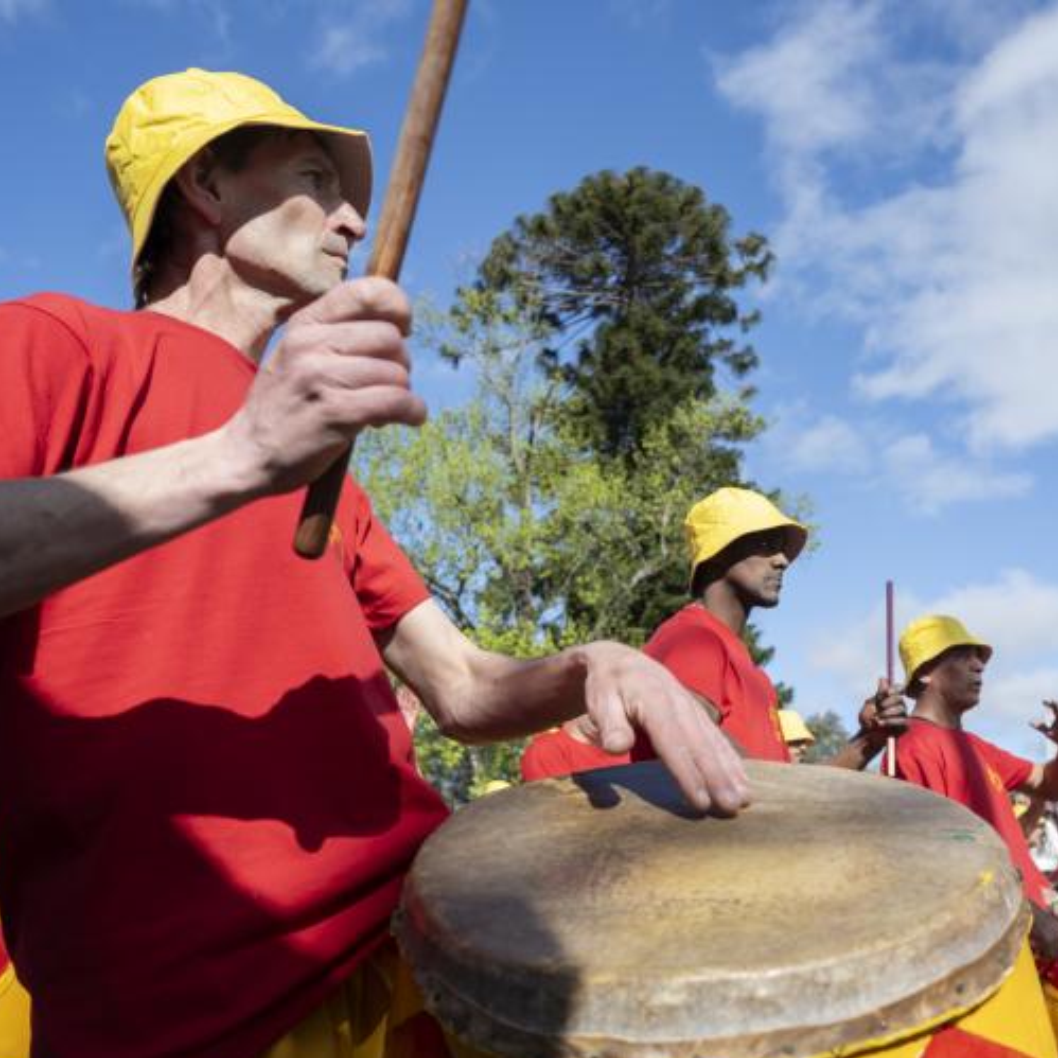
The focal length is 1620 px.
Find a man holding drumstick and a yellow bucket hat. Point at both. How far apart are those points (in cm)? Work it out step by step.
Man holding drumstick: at (982, 762), depth ≈ 389.0 cm
Yellow bucket hat: at (202, 121), depth ≈ 176.4 cm
Difference across the image ≈ 170.2 cm
Depth difference = 389.0 - 176.4 = 212.6 cm
Total distance = sqrt(difference across the image^2 + depth difference^2) = sqrt(170.2^2 + 212.6^2) = 272.3 cm
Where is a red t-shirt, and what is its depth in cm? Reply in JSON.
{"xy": [162, 715], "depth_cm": 154.9}
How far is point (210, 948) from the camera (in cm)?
153.2
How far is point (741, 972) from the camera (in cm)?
141.5
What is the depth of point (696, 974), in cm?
141.8
